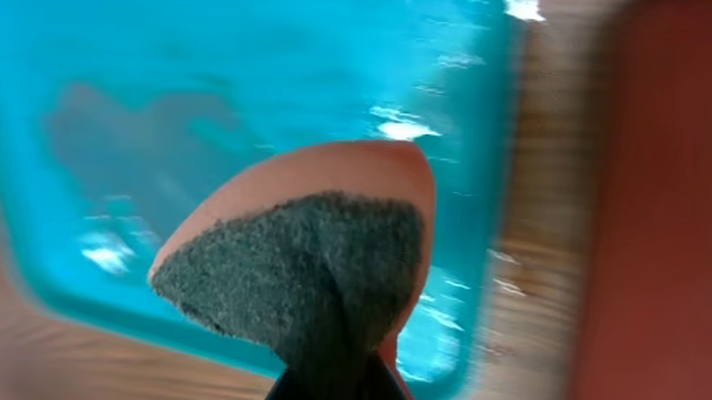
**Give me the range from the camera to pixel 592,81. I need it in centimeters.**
21.8cm

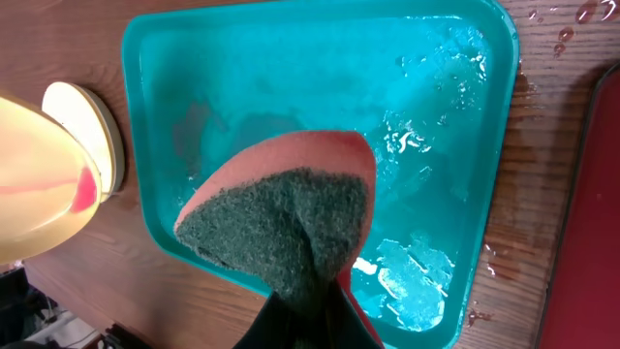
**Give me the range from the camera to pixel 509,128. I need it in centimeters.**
21.9cm

